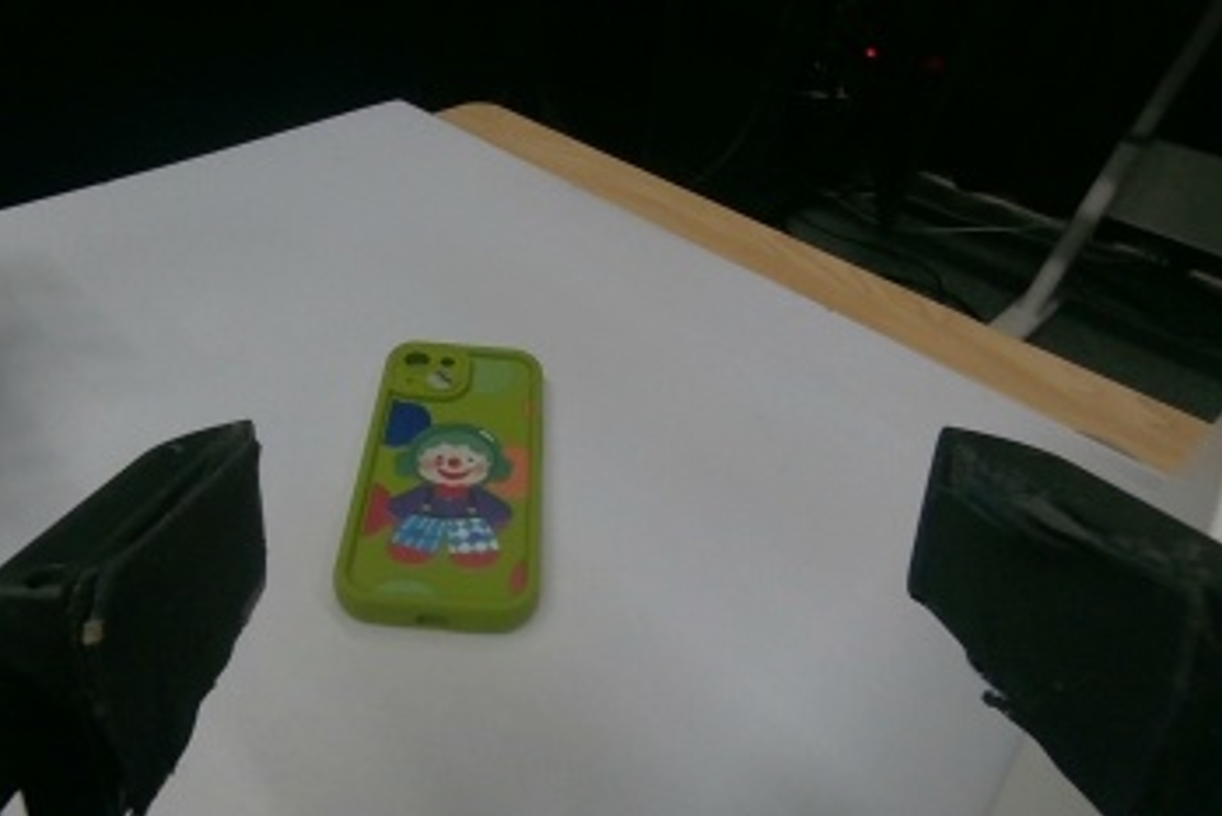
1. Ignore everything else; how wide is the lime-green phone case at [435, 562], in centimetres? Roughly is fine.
7 centimetres.
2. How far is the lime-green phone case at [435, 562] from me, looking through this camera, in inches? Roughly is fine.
11 inches.
